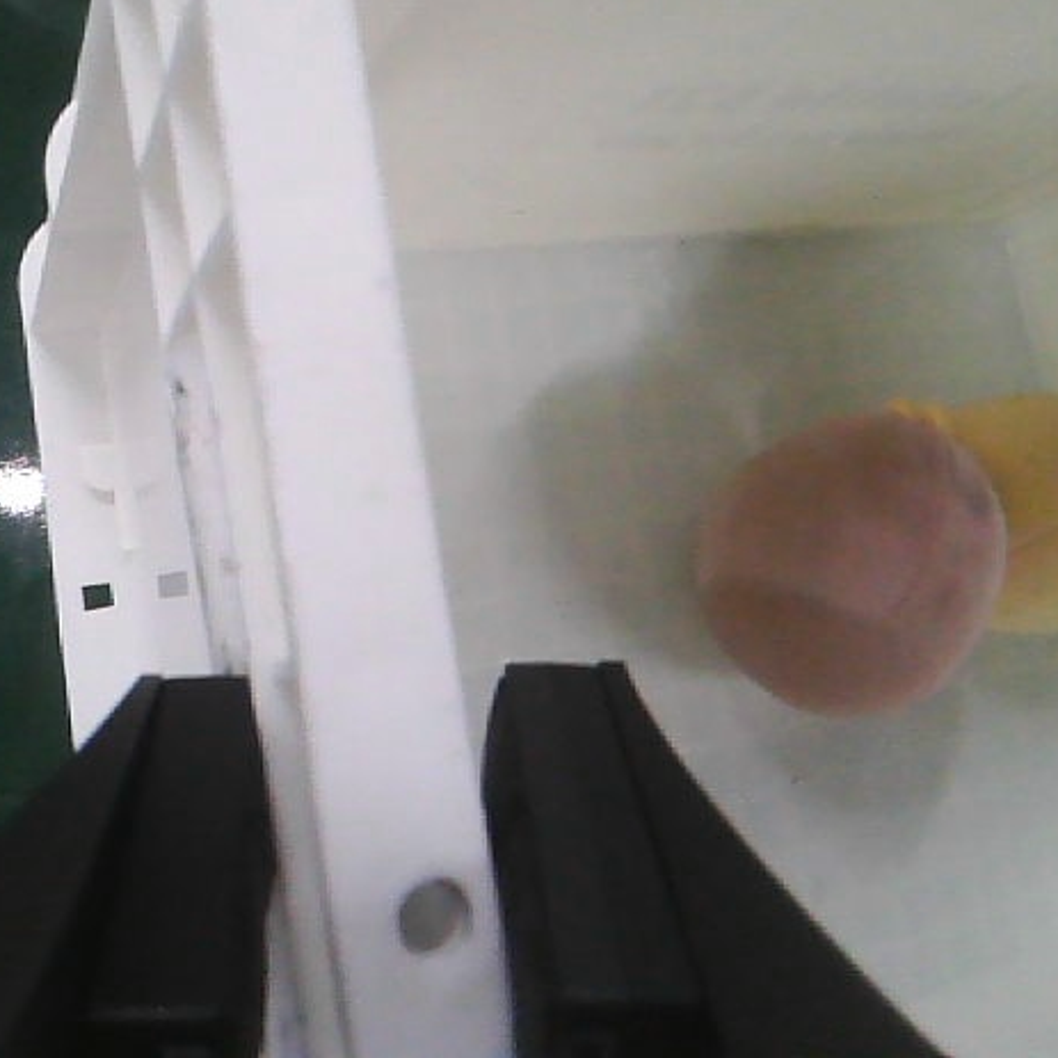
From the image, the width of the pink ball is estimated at 3 inches.
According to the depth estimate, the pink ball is 11 inches from the camera.
